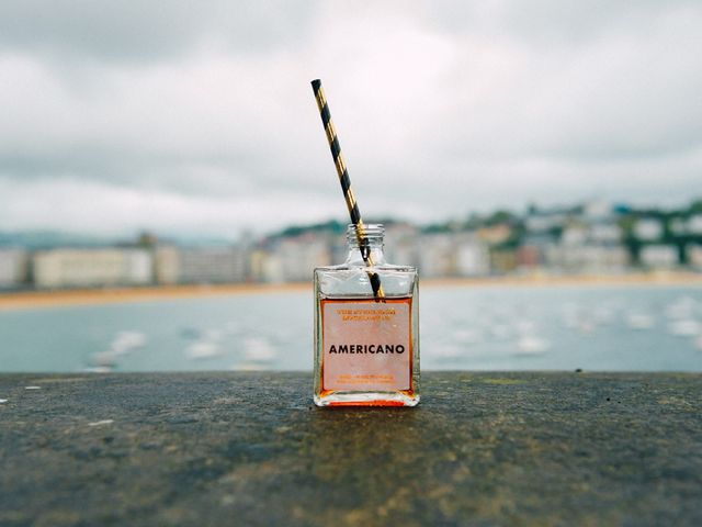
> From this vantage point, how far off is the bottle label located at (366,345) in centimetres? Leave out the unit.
58.3
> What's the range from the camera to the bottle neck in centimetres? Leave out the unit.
59.5
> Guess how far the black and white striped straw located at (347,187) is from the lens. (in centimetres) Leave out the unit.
60.7
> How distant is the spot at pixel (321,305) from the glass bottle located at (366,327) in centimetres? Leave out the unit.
3.0
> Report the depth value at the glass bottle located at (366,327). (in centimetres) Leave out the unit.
58.3
